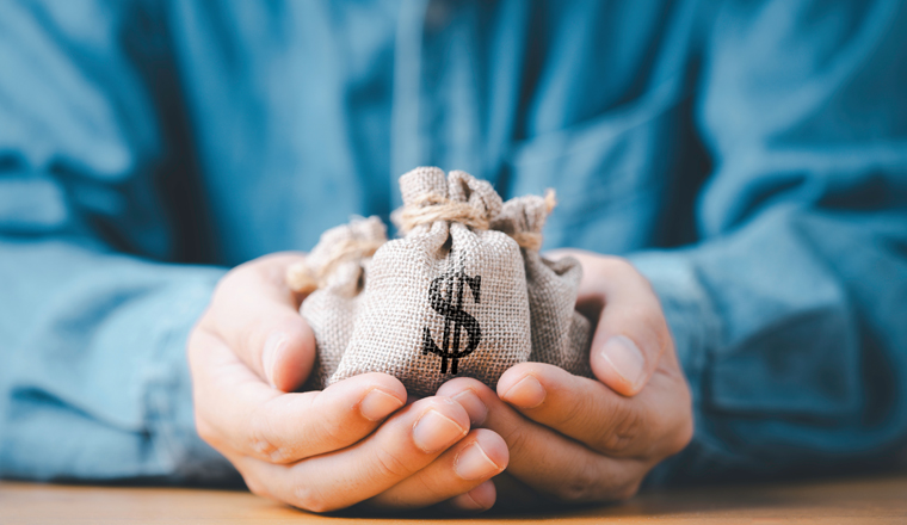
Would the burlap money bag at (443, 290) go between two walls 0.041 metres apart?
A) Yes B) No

B) No

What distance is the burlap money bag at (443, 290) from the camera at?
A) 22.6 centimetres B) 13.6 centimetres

A) 22.6 centimetres

